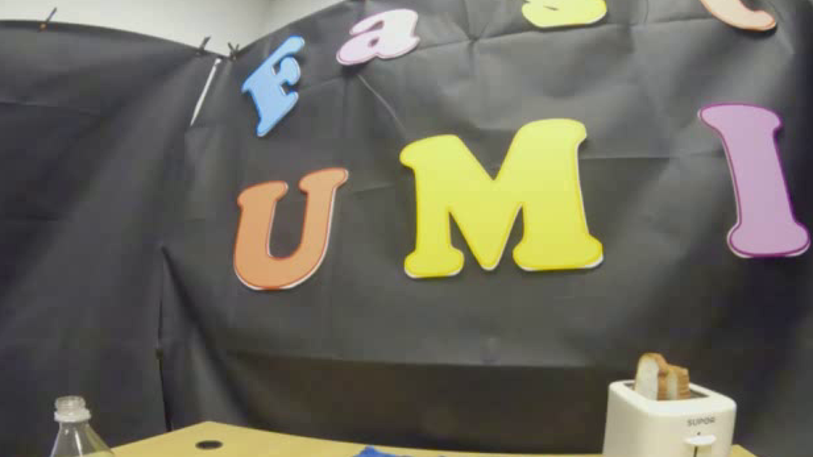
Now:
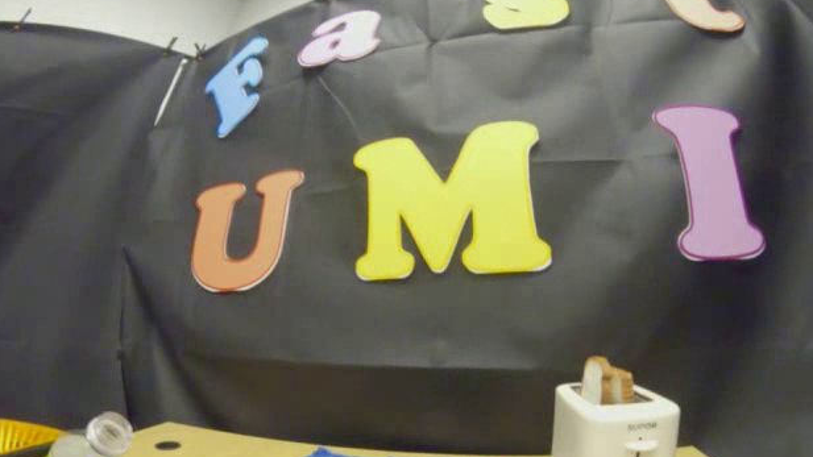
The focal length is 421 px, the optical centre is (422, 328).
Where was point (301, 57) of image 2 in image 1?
[339, 55]
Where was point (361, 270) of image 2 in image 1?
[410, 267]
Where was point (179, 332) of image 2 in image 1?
[221, 331]
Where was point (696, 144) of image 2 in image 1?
[741, 141]
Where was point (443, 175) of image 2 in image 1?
[492, 173]
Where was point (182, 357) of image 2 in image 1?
[224, 355]
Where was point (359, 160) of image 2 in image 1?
[405, 157]
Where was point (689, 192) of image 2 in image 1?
[737, 190]
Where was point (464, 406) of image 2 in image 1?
[516, 404]
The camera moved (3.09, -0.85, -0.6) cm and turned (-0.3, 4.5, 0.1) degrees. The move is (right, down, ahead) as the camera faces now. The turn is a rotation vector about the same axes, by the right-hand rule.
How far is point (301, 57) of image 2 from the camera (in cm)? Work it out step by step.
Same point in image 1: (339, 55)
Lens distortion: too large to triangulate
Estimated depth ≈ 87.4 cm
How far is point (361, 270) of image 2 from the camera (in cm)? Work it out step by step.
Same point in image 1: (410, 267)
Lens distortion: too large to triangulate
Estimated depth ≈ 76.2 cm
